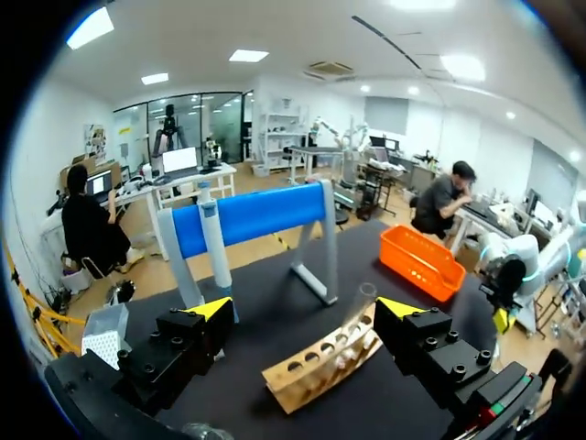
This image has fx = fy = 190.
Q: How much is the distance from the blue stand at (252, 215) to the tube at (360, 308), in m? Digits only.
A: 0.201
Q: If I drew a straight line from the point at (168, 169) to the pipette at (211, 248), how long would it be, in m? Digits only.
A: 1.827
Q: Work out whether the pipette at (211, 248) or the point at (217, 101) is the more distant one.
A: point at (217, 101)
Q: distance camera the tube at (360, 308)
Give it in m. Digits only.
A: 0.221
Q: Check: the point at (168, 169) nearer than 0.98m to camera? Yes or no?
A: No
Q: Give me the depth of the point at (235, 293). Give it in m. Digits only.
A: 0.442
